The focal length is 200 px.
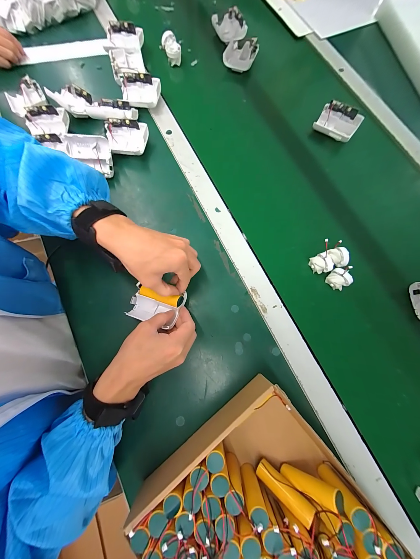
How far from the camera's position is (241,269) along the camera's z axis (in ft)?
1.160

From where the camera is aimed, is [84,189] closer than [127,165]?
Yes

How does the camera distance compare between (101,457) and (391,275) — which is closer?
(101,457)

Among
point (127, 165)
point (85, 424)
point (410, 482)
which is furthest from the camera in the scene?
point (127, 165)

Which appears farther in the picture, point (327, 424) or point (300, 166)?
point (300, 166)

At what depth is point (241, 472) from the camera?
10.71 inches

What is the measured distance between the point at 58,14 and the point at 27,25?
0.079 metres

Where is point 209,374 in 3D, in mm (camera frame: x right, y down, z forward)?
(-2, 154, 318)

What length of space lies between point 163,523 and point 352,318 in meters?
0.401

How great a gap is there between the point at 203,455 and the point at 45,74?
0.851 metres

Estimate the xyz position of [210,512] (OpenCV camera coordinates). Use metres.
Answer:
(0.001, 0.258, 0.217)

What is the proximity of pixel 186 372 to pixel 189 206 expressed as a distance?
0.990ft

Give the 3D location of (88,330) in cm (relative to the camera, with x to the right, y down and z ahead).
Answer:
(-20.8, 8.7, 33.5)

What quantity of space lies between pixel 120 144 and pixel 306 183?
0.392 meters

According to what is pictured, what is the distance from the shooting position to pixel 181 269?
25.7 centimetres

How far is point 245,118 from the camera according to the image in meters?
0.429

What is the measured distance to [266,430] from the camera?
0.984ft

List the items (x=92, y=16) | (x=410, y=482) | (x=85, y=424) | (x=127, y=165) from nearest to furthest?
(x=85, y=424)
(x=410, y=482)
(x=127, y=165)
(x=92, y=16)

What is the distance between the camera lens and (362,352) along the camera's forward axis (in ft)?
1.166

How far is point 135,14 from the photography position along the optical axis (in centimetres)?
56.3

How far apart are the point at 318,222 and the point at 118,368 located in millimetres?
427

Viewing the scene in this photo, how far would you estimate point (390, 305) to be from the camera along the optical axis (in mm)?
356

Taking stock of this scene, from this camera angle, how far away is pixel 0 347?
20.4cm
